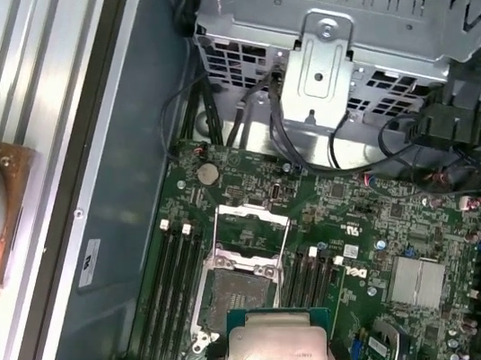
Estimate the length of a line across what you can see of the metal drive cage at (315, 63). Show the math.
Physical span ≈ 19.7 cm
Edges: (204, 63), (449, 63)
Apparent span = 449 - 204 = 245 px
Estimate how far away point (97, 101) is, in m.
0.19
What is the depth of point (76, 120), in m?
0.19
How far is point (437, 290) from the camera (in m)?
0.32
